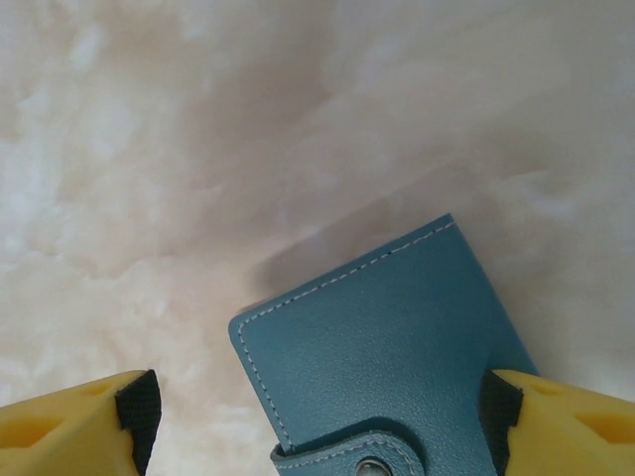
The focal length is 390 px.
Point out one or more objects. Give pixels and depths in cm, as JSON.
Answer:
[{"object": "shut card holder", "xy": [377, 337], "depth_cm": 10.3}]

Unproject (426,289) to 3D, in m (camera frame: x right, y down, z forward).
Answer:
(0.028, 0.012, 0.100)

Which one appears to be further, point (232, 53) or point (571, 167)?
point (232, 53)

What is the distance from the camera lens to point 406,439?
3.98 inches

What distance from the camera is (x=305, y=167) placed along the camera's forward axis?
0.120 meters

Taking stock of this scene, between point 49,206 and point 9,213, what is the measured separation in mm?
24

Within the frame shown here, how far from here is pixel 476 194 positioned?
10.6 centimetres

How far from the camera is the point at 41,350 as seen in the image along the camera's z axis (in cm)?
16.8

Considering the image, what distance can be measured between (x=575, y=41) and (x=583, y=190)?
0.120 ft

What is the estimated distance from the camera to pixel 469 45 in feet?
0.335

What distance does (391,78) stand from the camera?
0.109 metres

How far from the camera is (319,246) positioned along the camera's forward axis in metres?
0.122

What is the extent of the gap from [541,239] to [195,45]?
121 millimetres

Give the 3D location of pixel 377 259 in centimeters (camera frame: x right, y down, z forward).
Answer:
(1.6, 0.5, 10.4)

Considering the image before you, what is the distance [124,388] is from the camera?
8.0 cm

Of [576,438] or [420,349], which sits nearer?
[576,438]

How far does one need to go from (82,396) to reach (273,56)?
103 millimetres

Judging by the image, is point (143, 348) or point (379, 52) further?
point (143, 348)
